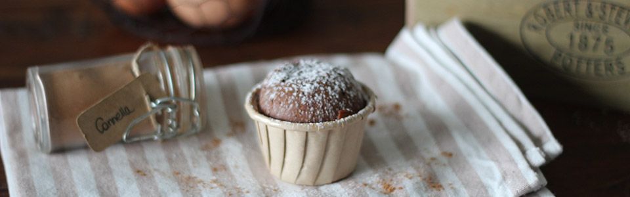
What depth does the camera see the kraft paper tag at?
A) 22.8 in
B) 42.7 in
C) 80.2 in
D) 12.1 in
-> A
What distance separates the chocolate muffin from the camera?
A) 33.2 in
B) 14.2 in
C) 9.3 in
D) 21.7 in
-> D
Depth of the pleated paper baking cup from the viewer?
A) 10.9 in
B) 5.4 in
C) 2.7 in
D) 21.8 in
-> D
Could you estimate how far the glass jar is from the camera?
A) 10.8 in
B) 23.4 in
-> B
The metal wire clasp at pixel [166, 107] — depth?
A) 39.9 in
B) 23.1 in
C) 13.4 in
-> B
Could you estimate how far point [151, 62] is from the camera?
A) 15.9 in
B) 23.9 in
C) 36.0 in
-> B
From where this photo was taken, how far away is point [188, 149]?
A) 5.8 in
B) 24.1 in
C) 11.8 in
D) 48.9 in
-> B
